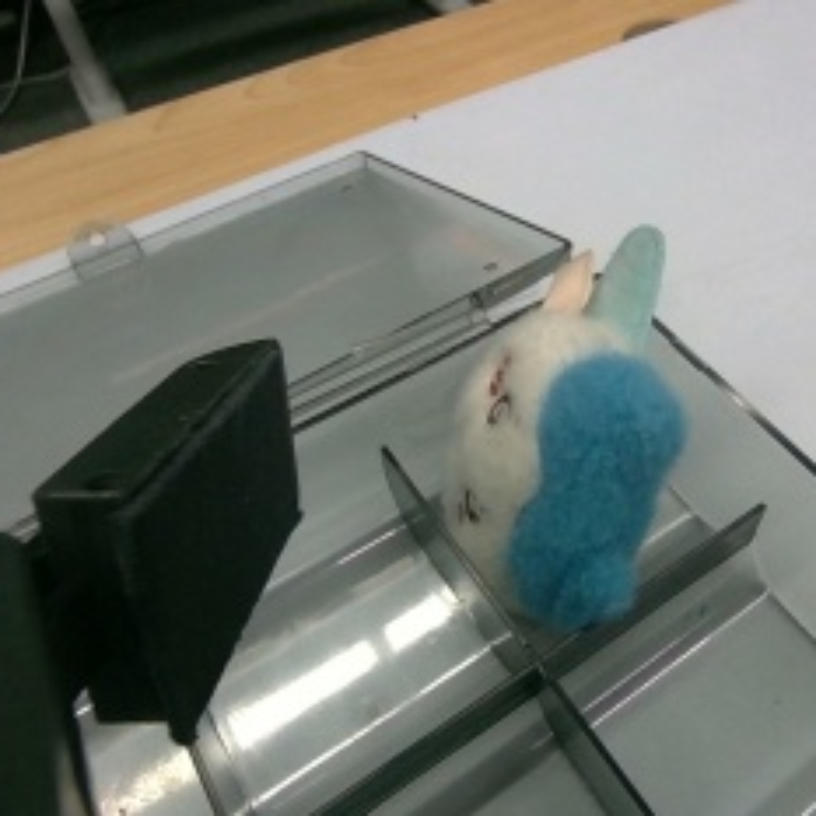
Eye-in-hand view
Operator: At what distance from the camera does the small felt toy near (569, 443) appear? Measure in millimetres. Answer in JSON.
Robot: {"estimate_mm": 141}
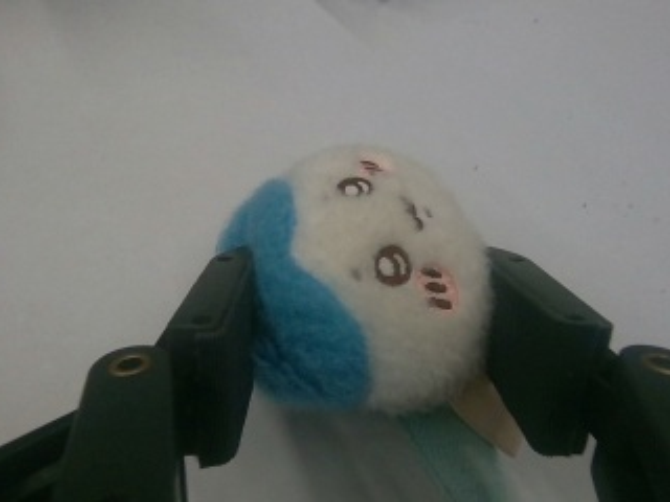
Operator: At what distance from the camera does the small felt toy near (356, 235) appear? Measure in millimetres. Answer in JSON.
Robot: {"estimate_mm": 75}
